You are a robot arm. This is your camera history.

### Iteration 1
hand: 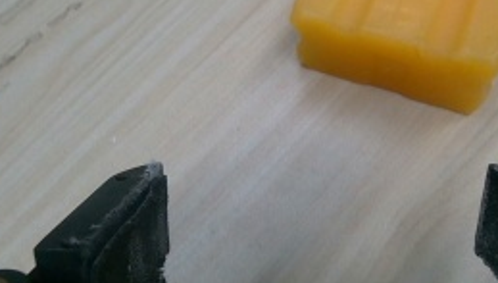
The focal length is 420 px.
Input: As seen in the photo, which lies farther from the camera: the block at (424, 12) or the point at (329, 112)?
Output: the point at (329, 112)
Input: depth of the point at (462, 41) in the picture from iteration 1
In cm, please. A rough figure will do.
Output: 12 cm
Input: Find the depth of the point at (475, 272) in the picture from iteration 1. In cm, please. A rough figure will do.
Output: 12 cm

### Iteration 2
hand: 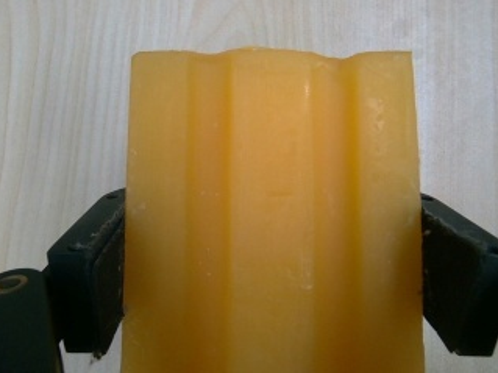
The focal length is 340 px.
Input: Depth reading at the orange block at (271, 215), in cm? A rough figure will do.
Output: 7 cm

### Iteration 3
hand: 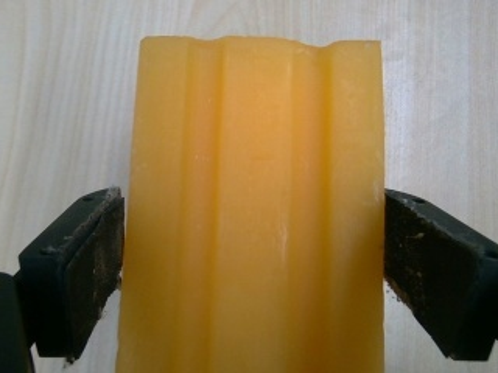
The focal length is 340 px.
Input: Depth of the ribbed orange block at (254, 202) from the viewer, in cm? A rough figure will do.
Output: 9 cm
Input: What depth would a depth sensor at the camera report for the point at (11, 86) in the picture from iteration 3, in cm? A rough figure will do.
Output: 18 cm
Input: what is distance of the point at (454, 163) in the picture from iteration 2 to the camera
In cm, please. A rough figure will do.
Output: 17 cm

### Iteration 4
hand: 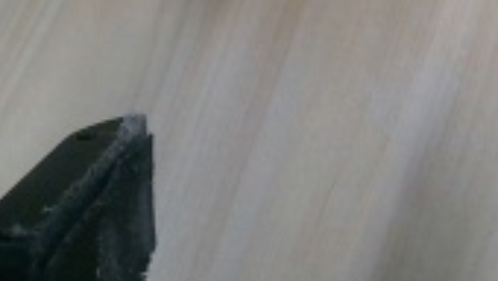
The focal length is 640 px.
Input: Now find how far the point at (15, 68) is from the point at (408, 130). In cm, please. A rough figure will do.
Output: 12 cm
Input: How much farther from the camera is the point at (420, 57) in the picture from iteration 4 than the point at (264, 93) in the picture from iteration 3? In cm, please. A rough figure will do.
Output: 8 cm
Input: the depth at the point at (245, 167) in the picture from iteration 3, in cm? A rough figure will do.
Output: 9 cm
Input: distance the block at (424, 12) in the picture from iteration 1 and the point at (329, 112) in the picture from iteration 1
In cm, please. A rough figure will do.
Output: 5 cm
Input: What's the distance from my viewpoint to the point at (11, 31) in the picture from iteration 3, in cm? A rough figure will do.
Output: 18 cm
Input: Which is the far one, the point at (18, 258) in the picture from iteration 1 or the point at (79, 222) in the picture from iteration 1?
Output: the point at (18, 258) in the picture from iteration 1
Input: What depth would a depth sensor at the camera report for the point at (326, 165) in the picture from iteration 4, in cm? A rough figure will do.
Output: 18 cm
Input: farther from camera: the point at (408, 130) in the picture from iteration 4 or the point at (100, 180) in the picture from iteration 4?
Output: the point at (408, 130) in the picture from iteration 4
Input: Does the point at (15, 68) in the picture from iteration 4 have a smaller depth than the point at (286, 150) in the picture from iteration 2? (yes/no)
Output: no
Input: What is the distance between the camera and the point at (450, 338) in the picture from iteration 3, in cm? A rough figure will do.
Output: 7 cm
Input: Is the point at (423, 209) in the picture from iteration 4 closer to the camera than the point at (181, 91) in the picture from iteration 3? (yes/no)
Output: no
